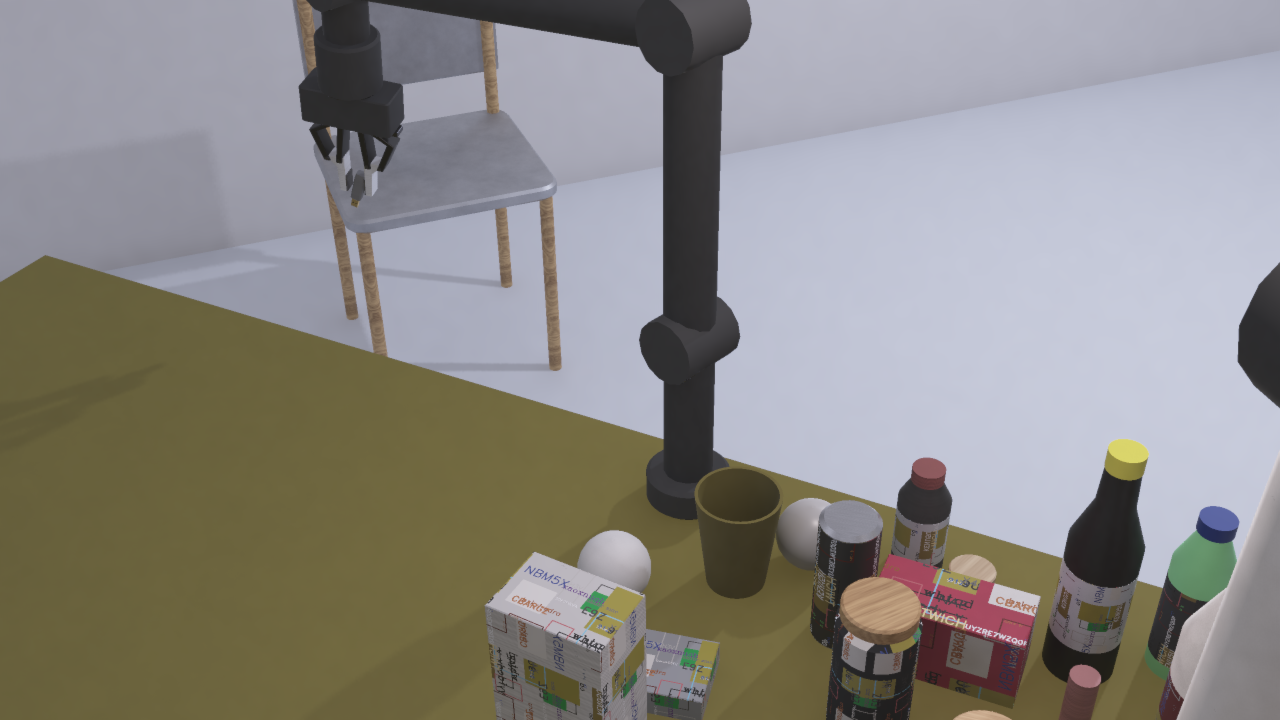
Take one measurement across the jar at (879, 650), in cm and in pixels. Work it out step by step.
Physical size: about 6.4 cm
Opposite edges: (833, 646), (918, 654)
Size in the image = sqrt((918 - 833)^2 + (654 - 646)^2) = 85 px
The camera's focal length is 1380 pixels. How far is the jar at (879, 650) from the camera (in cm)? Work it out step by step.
Depth = focal length * physical size / size in the image = 1380 * 6.4 / 85 = 103.9 cm
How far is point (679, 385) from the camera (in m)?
1.274
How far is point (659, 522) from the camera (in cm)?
134.4
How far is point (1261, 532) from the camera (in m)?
0.662
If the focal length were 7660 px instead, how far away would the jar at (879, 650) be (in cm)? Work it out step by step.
Depth = focal length * physical size / size in the image = 7660 * 6.4 / 85 = 576.8 cm
